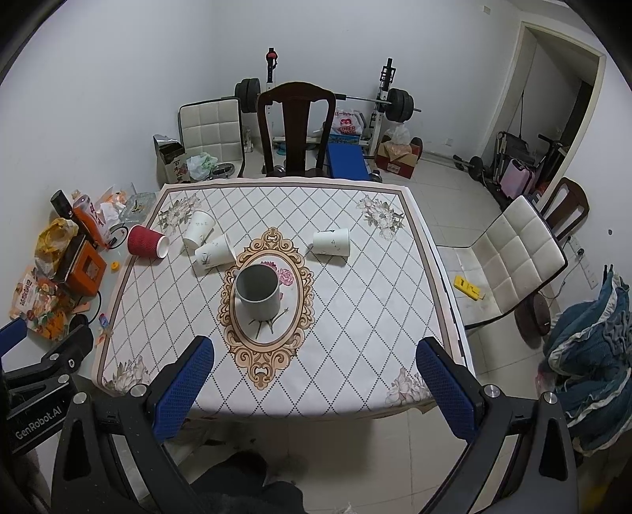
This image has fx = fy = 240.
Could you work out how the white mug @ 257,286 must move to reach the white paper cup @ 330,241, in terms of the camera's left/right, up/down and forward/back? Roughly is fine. 152 millimeters right, 99 millimeters up and 90 millimeters forward
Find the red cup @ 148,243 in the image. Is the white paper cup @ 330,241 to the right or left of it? right
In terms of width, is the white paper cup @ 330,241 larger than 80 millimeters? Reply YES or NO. NO
